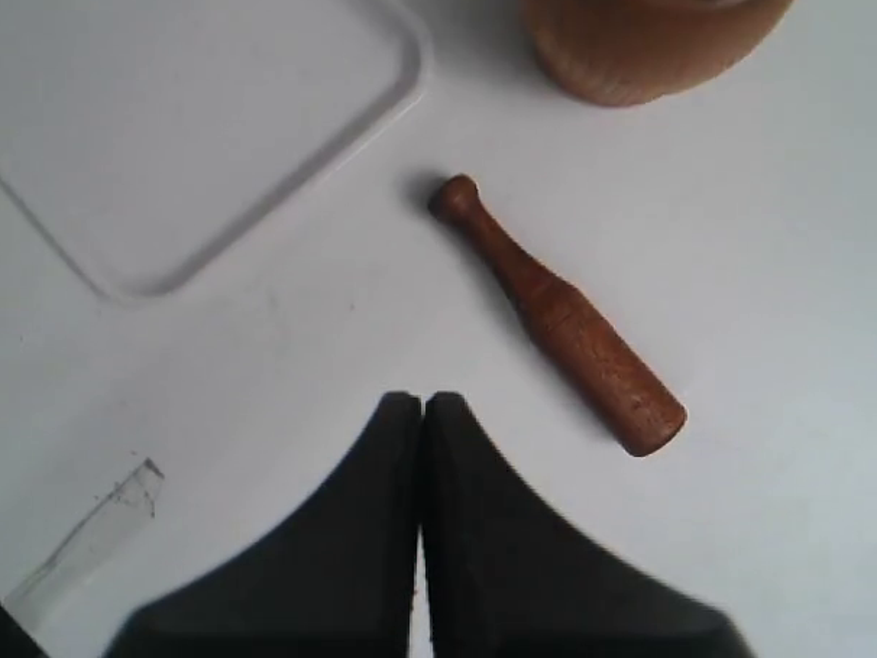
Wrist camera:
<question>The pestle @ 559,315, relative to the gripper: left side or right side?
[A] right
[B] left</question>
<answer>[A] right</answer>
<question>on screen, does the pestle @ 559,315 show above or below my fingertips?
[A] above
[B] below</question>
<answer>[A] above</answer>
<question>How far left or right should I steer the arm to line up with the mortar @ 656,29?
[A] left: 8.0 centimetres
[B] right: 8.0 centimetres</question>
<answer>[B] right: 8.0 centimetres</answer>
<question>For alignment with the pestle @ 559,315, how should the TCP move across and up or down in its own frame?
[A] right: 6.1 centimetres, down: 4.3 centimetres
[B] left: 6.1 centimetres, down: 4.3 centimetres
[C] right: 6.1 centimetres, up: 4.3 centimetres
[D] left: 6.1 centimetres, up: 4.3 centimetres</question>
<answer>[A] right: 6.1 centimetres, down: 4.3 centimetres</answer>
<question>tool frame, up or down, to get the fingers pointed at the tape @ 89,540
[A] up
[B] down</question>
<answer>[B] down</answer>
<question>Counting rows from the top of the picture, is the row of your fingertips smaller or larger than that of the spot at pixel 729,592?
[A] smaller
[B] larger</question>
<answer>[A] smaller</answer>
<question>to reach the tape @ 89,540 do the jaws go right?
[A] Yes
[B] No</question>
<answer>[B] No</answer>
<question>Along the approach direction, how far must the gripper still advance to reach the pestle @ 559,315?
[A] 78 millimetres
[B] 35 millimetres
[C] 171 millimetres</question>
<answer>[C] 171 millimetres</answer>
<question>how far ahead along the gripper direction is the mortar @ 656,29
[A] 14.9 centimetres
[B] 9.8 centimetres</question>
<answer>[A] 14.9 centimetres</answer>
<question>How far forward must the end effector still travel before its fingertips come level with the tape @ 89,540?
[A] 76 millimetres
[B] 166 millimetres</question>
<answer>[B] 166 millimetres</answer>
